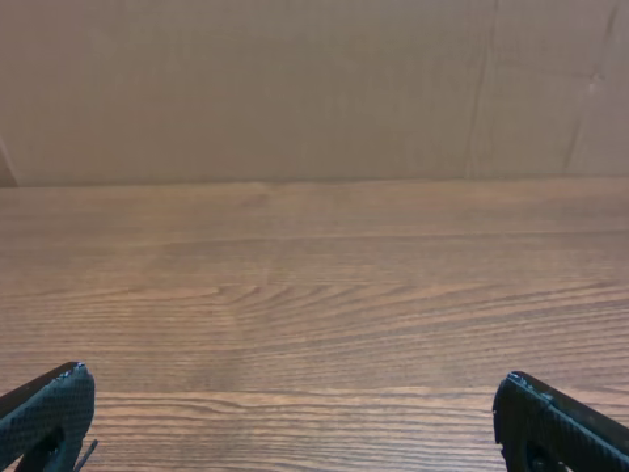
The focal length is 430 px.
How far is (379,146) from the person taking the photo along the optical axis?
598 millimetres

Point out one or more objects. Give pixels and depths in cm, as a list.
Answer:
- cardboard wall [269,79]: 54.5 cm

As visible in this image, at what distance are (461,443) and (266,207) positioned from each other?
0.361 metres

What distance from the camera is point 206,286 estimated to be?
40.3 cm

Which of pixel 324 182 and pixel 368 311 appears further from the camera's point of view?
pixel 324 182

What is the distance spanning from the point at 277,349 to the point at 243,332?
0.035 meters

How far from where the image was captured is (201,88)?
54.9cm

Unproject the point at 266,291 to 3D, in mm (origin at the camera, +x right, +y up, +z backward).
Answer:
(-45, -52, -397)

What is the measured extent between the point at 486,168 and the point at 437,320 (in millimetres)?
338

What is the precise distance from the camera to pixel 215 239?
1.572 ft

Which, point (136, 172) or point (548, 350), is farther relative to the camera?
point (136, 172)

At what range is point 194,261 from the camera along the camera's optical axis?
0.442m

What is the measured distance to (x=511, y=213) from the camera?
1.746ft

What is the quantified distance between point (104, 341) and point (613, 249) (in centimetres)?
50.6

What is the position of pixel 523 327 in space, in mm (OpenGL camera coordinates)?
(172, -75, -356)

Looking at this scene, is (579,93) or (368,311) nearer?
(368,311)

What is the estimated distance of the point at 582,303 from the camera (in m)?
0.383

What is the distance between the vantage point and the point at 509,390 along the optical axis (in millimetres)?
92
